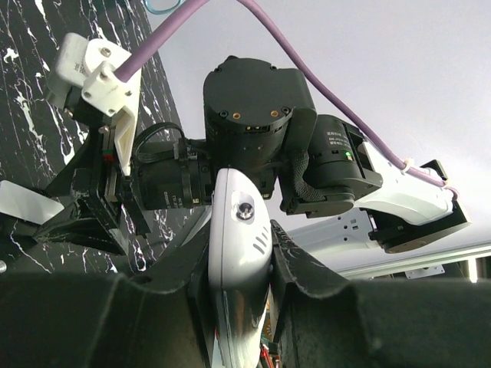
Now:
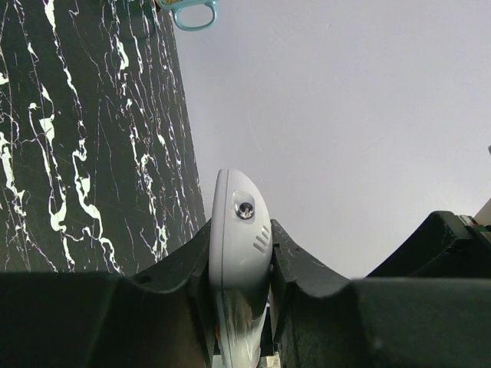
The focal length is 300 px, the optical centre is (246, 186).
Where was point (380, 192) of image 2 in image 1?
hidden
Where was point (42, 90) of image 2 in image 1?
[43, 63]
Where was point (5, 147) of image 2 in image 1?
[24, 103]
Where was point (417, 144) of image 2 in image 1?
[382, 91]
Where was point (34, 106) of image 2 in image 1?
[39, 75]
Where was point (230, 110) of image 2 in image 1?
hidden
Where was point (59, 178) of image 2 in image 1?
[65, 129]
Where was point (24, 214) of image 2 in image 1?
[44, 151]
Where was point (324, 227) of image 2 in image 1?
hidden
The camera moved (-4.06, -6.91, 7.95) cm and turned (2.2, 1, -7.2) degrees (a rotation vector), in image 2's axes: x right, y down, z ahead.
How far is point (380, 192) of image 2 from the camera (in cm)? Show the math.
In image 1: hidden, so can't triangulate
Depth ≈ 71.6 cm
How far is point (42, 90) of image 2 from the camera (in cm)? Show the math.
In image 1: (43, 63)
Lens distortion: small
Corrected for the turn = (43, 63) rotated by (-2.2, -1, 7.2) degrees = (55, 50)
Disparity in y = 50 - 90 = -40 px
Pixels from centre = 50 - 186 = -136 px
Depth = (focal length * move down - pixels from centre * move ahead) / disparity = (300 * (-6.91) - (-136) * 7.95) / (-40) = (-2073 - (-1081.2)) / (-40) = -991.8 / (-40) = 24.8 cm
